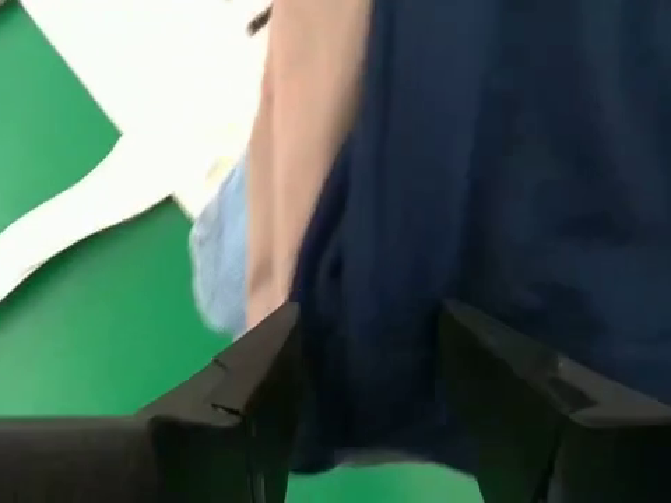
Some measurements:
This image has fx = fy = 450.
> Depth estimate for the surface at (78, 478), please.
3.5 centimeters
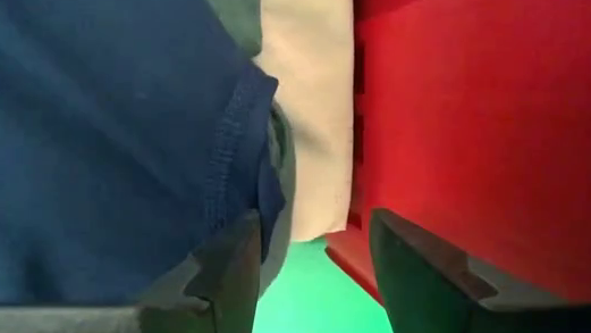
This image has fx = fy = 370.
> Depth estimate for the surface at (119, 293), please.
12.8 centimeters
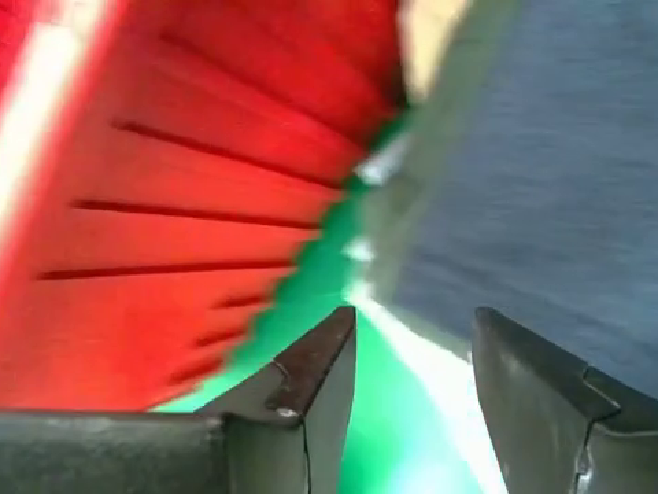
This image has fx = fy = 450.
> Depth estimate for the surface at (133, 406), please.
27.2 centimeters
